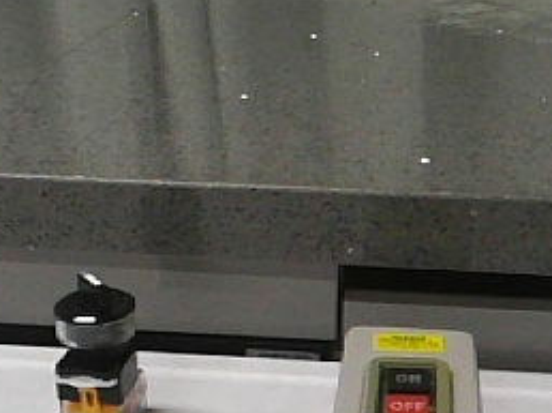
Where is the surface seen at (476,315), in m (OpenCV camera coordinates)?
(0.100, 0.055, 0.523)

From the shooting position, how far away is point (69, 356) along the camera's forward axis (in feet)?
1.481

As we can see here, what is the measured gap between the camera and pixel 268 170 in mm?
526

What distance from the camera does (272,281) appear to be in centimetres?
52.7

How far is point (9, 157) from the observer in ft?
1.780

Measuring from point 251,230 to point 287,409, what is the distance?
0.288ft

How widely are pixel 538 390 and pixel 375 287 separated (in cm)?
9.4

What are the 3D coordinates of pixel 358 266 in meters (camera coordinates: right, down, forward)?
(0.040, 0.029, 0.511)

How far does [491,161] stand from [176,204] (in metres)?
0.163

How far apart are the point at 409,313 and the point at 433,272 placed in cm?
2.5

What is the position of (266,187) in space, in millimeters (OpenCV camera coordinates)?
(-5, -9, 503)

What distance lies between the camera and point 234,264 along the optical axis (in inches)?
20.67

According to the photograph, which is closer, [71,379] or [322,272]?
[71,379]

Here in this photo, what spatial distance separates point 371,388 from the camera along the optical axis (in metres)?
0.415

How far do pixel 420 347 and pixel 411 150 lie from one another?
0.145m

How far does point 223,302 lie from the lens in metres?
0.536

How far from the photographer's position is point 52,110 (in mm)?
627

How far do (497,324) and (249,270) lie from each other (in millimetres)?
127

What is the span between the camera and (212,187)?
0.505 metres
